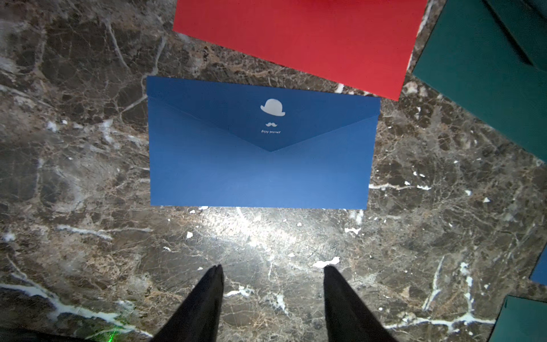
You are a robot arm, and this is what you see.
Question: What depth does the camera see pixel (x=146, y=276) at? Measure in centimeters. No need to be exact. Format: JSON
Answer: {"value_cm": 19}

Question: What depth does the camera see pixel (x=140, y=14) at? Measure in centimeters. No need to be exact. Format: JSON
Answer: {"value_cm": 16}

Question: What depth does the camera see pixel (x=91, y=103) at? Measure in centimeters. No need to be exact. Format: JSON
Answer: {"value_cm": 17}

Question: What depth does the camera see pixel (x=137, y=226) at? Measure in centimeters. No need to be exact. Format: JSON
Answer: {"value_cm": 19}

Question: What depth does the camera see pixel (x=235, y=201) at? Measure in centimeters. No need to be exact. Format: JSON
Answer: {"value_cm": 19}

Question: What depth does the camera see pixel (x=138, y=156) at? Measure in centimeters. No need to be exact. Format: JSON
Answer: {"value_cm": 18}

